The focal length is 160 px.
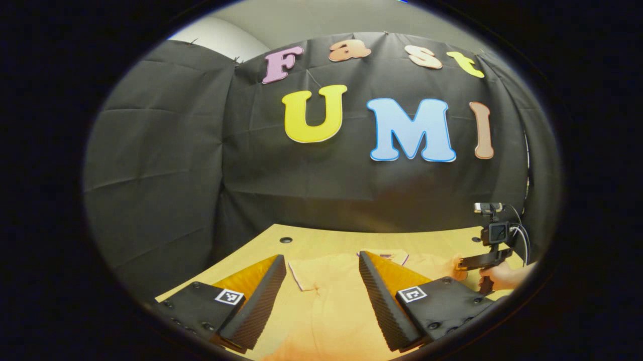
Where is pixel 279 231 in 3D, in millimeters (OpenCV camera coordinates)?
(-214, 266, 763)

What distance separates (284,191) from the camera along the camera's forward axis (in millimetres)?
823

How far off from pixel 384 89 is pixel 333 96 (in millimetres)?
269

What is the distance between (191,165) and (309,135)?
2.482 feet

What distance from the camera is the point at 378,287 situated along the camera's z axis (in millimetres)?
80

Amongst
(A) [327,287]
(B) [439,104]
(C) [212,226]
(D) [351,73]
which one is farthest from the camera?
(C) [212,226]

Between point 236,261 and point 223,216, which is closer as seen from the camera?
point 236,261

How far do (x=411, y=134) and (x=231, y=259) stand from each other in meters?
0.935

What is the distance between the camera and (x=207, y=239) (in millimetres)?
792

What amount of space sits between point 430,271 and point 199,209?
119.8cm

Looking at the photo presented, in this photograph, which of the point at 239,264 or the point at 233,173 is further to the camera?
the point at 233,173

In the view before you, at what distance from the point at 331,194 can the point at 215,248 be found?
894 mm

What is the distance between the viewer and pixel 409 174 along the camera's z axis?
63.7 cm

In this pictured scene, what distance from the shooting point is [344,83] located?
69.9 centimetres

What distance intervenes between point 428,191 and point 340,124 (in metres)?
0.545

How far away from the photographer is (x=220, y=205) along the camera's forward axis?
94.5cm

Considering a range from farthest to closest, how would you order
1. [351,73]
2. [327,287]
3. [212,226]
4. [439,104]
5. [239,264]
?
[212,226] → [351,73] → [439,104] → [239,264] → [327,287]

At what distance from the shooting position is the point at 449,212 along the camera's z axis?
0.595 m

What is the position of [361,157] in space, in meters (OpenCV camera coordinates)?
(0.179, -0.147, 0.702)

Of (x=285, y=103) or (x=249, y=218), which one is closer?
(x=285, y=103)

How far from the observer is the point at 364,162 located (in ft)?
2.295

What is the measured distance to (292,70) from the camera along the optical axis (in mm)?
787

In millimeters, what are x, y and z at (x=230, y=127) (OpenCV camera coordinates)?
(-647, -467, 936)
